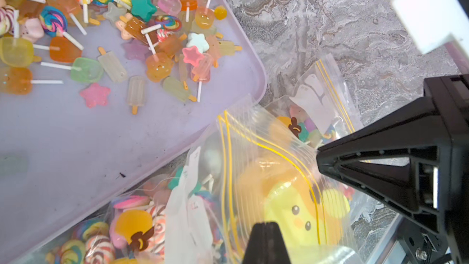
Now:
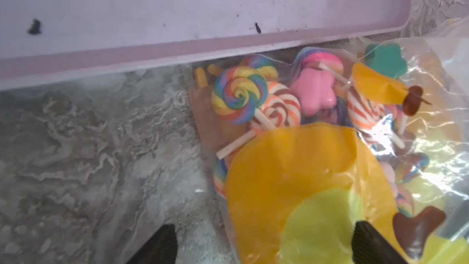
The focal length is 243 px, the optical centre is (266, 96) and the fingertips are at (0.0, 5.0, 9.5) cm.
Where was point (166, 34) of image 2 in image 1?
[58, 213]
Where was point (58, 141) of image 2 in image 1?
out of view
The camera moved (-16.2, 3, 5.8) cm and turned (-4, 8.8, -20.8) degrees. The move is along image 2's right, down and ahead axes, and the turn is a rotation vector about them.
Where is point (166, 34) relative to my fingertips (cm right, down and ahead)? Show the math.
In image 1: (58, 213)
Lens distortion: small
Corrected for the turn = (58, 213) rotated by (4, -8.8, 20.8) degrees = (-42, 112)
Parallax in x = -42 - 166 = -208 px
Pixels from centre = -42 - 266 = -308 px
Depth = (focal length * move right - pixels from centre * move ahead) / parallax = (243 * (-16.2) - (-308) * 5.8) / (-208) = (-3936.6 - (-1786.4)) / (-208) = -2150.2 / (-208) = 10.3 cm
Right of the camera = (x - centre x) * depth / focal length = (166 - 266) * 10.3 / 243 = -4.2 cm
Down from the camera = (y - centre y) * depth / focal length = (34 - 96) * 10.3 / 243 = -2.6 cm
Offset = (right, down, depth) - fingertips = (-4.2, -2.6, 10.3) - (0.0, 5.0, 9.5) = (-4.2, -7.6, 0.8) cm
Is that point where the fingertips would close? no
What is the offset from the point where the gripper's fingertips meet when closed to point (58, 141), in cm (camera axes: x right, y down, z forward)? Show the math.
In image 1: out of view, so can't triangulate
Depth ≈ 8.4 cm
Right of the camera = (x - centre x) * depth / focal length = (58 - 266) * 8.4 / 243 = -7.2 cm
Down from the camera = (y - centre y) * depth / focal length = (141 - 96) * 8.4 / 243 = 1.6 cm
Offset = (right, down, depth) - fingertips = (-7.2, 1.6, 8.4) - (0.0, 5.0, 9.5) = (-7.2, -3.4, -1.1) cm
Is that point where the fingertips would close? no
